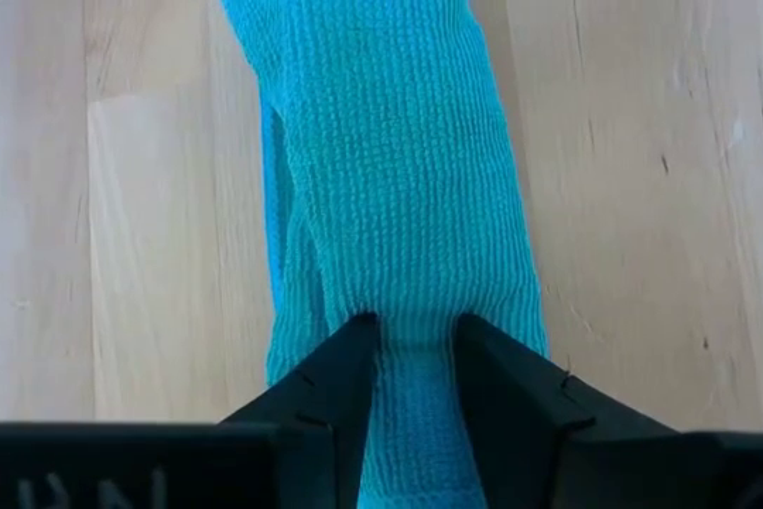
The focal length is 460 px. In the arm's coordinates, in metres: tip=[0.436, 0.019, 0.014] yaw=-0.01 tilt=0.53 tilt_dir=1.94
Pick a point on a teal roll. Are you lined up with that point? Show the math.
Teal roll: pixel (406, 306)
Where the gripper would land: (417, 339)
Offset right in the image ≈ -0.001 m
Offset up in the image ≈ 0.008 m
Image right, in the arm's axes = (cos(yaw), sin(yaw)) = (cos(-0.01), sin(-0.01)) = (1.000, -0.010)
Image up, in the arm's axes = (-sin(yaw), cos(yaw)) = (0.010, 1.000)
Move = offset right × image right + offset up × image up = -0.001 × (1.000, -0.010) + 0.008 × (0.010, 1.000) = (-0.001, 0.008) m
Goal = tip + move = (0.436, 0.019) + (-0.001, 0.008) = (0.435, 0.027) m
Distance to move = √((-0.001)² + 0.008²) = 0.008 m
Lined up (within 0.02 m)? 0.008 < 0.02, so yes
